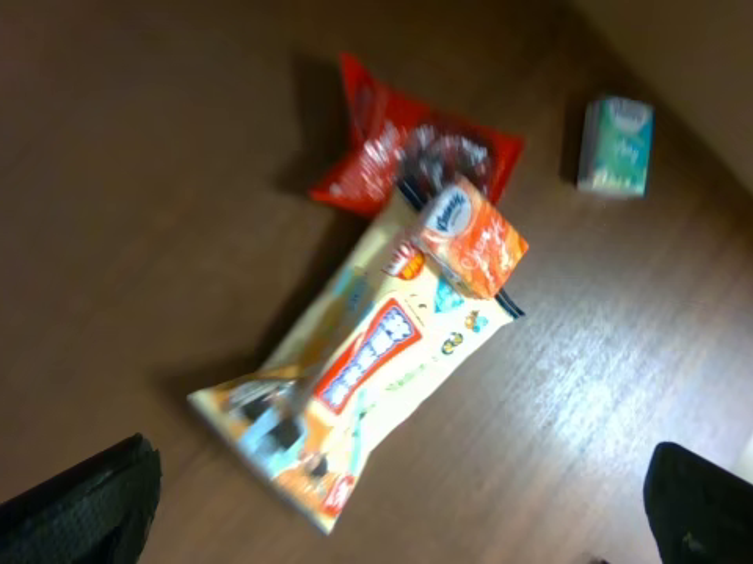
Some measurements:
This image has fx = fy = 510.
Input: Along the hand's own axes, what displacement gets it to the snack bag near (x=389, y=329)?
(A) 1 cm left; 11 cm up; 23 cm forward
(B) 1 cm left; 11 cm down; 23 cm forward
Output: B
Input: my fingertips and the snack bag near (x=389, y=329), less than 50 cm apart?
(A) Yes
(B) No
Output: A
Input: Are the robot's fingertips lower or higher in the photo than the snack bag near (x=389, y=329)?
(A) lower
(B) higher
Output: A
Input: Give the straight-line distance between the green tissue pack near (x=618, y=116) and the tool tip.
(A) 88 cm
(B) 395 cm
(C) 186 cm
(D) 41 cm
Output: D
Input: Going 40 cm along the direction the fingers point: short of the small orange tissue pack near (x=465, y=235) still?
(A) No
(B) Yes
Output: A
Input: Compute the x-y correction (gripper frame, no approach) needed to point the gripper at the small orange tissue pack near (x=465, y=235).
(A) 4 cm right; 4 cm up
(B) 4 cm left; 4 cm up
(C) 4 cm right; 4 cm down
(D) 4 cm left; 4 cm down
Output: C
